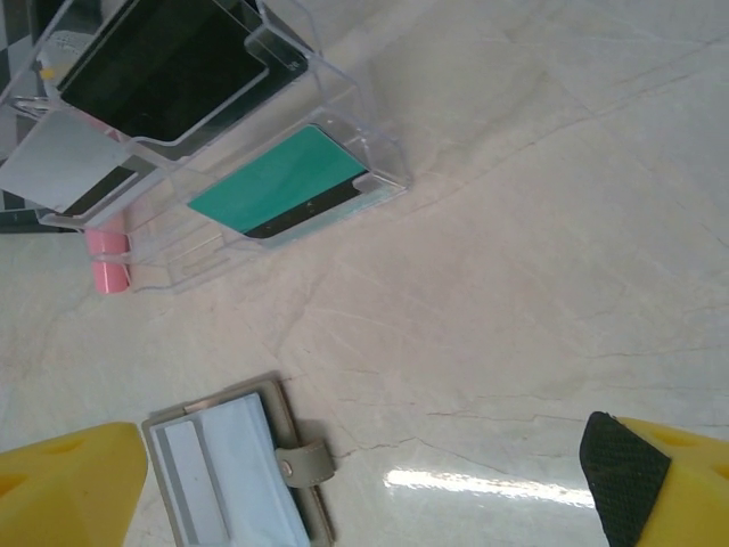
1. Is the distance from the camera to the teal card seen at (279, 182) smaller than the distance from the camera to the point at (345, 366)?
yes
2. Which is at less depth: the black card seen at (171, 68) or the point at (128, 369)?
the black card seen at (171, 68)
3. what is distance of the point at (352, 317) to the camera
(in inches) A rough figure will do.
9 in
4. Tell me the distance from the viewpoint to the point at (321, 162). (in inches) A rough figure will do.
7 in
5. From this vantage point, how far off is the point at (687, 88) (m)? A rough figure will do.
0.15 m
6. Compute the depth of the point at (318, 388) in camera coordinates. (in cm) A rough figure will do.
25 cm
